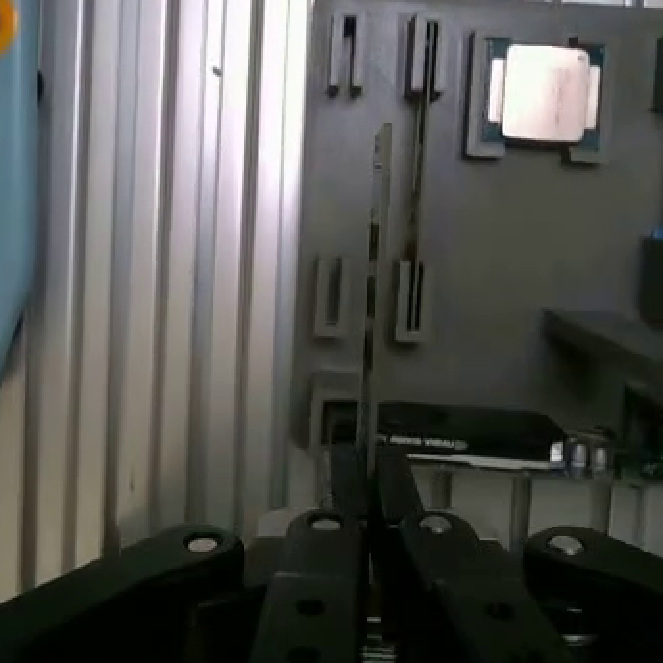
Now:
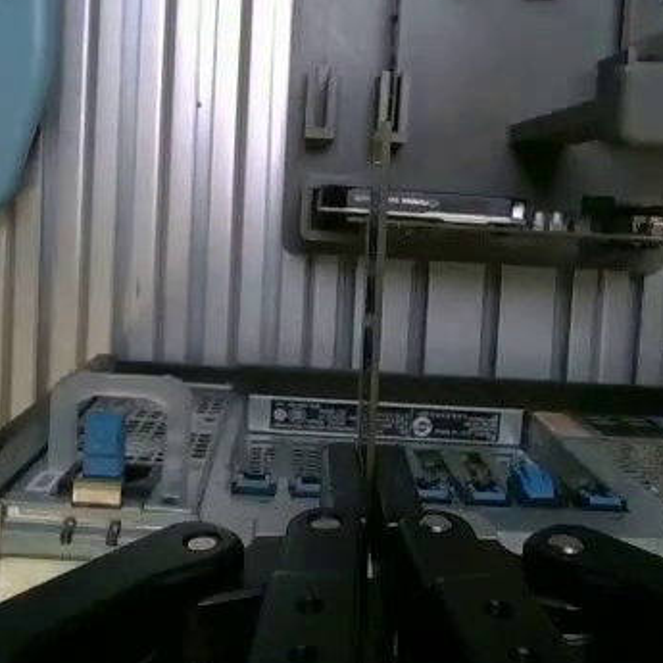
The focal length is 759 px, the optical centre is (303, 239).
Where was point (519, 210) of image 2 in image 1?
[558, 449]
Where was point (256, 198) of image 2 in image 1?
[261, 387]
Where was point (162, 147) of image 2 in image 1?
[157, 329]
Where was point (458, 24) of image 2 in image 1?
[486, 200]
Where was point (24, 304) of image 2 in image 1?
[6, 501]
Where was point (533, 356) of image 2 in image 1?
hidden
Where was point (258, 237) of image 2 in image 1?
[264, 429]
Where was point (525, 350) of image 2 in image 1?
hidden
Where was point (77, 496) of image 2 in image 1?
out of view
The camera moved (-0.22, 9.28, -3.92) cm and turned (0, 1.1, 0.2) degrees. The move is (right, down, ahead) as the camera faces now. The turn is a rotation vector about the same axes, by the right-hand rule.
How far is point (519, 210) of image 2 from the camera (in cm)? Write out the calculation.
Match in image 1: (558, 449)
Lens distortion: small
Corrected for the turn = (558, 449) rotated by (0, -1.1, -0.2) degrees = (543, 447)
Disparity in y = 447 - 210 = 237 px
Pixels from centre = 447 - 239 = 208 px
Depth = (focal length · move down - pixels from centre · move ahead) / disparity = (759 · 9.28 - 208 · (-3.92)) / 237 = (7043.52 - (-815.36)) / 237 = 7858.88 / 237 = 33.2 cm
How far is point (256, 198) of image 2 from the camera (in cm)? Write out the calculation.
Match in image 1: (261, 387)
Lens distortion: small
Corrected for the turn = (261, 387) rotated by (0, -1.1, -0.2) degrees = (247, 387)
Disparity in y = 387 - 198 = 189 px
Pixels from centre = 387 - 239 = 148 px
Depth = (focal length · move down - pixels from centre · move ahead) / disparity = (759 · 9.28 - 148 · (-3.92)) / 189 = (7043.52 - (-580.16)) / 189 = 7623.68 / 189 = 40.3 cm
